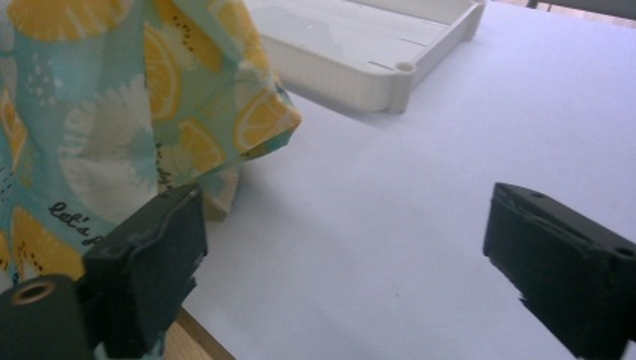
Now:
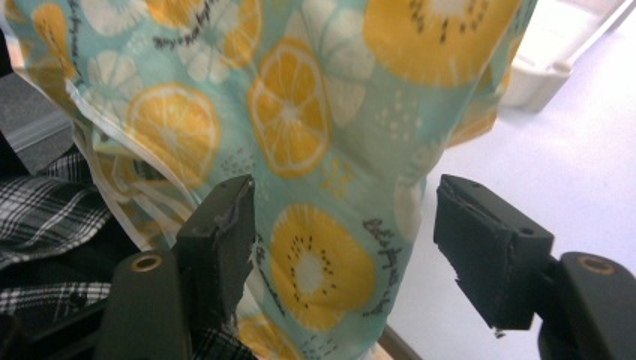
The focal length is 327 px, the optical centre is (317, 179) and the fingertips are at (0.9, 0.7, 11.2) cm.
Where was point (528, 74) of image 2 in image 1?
[375, 75]
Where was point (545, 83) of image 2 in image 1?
[394, 82]
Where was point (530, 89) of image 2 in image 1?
[385, 90]
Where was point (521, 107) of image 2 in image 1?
[385, 110]
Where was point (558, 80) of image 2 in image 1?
[406, 79]
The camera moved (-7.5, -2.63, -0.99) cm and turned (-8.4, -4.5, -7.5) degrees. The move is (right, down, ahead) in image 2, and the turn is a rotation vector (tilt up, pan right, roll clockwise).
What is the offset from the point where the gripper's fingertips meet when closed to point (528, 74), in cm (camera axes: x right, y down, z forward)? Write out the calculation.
In image 1: (375, 75)
Lens distortion: small
With the camera's turn undone = (375, 75) rotated by (8.4, 4.5, 7.5) degrees = (424, 28)
Parallax in x = 424 - 528 = -104 px
Pixels from centre = 424 - 317 = 107 px
Depth = (focal length * move right - pixels from centre * move ahead) / parallax = (327 * (-7.5) - 107 * (-0.99)) / (-104) = (-2452.5 - (-105.93)) / (-104) = -2346.57 / (-104) = 22.6 cm
Right of the camera ~ 14.8 cm
Down from the camera ~ -7.3 cm
From the fingertips = (right, down, depth) - fingertips = (14.8, -7.3, 22.6) - (0.9, 0.7, 11.2) = (13.9, -8.0, 11.4) cm
Is that point where the fingertips would close? no
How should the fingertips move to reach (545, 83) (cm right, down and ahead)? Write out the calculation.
In image 1: (394, 82)
Lens distortion: small
With the camera's turn undone = (394, 82) rotated by (8.4, 4.5, 7.5) degrees = (443, 38)
Parallax in x = 443 - 545 = -102 px
Pixels from centre = 443 - 317 = 126 px
Depth = (focal length * move right - pixels from centre * move ahead) / parallax = (327 * (-7.5) - 126 * (-0.99)) / (-102) = (-2452.5 - (-124.74)) / (-102) = -2327.76 / (-102) = 22.8 cm
Right of the camera ~ 16.1 cm
Down from the camera ~ -6.8 cm
From the fingertips = (right, down, depth) - fingertips = (16.1, -6.8, 22.8) - (0.9, 0.7, 11.2) = (15.2, -7.5, 11.6) cm
Is that point where the fingertips would close? no
